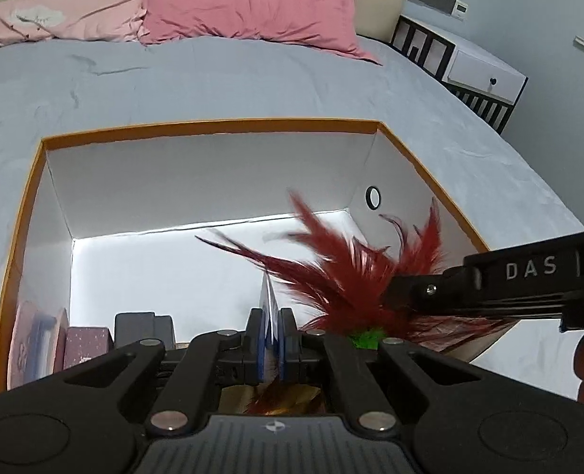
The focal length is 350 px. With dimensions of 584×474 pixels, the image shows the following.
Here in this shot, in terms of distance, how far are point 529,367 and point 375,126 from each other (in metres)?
0.303

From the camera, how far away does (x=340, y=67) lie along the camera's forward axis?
832mm

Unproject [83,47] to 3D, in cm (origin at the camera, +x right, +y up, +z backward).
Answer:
(-50.2, 46.5, -66.4)

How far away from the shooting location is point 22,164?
1.146 feet

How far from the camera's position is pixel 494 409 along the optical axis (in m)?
0.057

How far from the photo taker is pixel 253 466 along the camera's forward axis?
4.9 centimetres

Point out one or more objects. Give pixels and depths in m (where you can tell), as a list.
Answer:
- green tuft (365,337)
- open box (206,127): 0.263 m
- grey bed (130,82): 0.552 m
- dark pink pillow (249,11): 0.869 m
- thin white-blue card (269,301)

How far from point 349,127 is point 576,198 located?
1380mm

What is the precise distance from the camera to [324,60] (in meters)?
0.839

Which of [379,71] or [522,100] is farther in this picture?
[522,100]

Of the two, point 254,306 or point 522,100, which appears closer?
point 254,306

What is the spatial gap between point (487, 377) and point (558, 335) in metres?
0.408

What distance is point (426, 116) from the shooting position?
719mm

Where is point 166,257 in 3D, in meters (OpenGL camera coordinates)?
(-0.113, -0.019, -0.307)

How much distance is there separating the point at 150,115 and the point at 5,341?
0.437m

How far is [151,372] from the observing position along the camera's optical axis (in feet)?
0.265

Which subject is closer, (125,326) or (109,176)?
(125,326)

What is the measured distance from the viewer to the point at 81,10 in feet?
2.389
